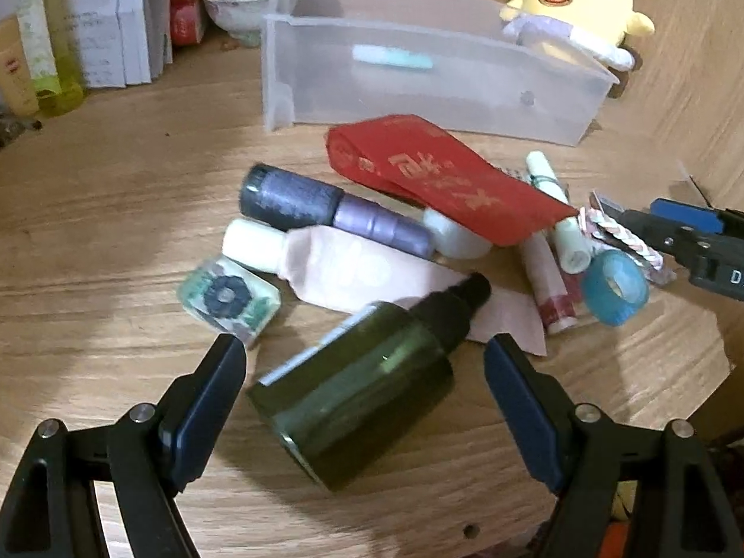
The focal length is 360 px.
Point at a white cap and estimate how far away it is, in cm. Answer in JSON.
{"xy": [252, 243], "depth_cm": 14.2}
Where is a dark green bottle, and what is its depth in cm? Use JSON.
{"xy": [340, 401], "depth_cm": 8.9}
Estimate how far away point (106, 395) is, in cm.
10.8
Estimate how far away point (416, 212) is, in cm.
19.1
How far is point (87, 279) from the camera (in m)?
0.138
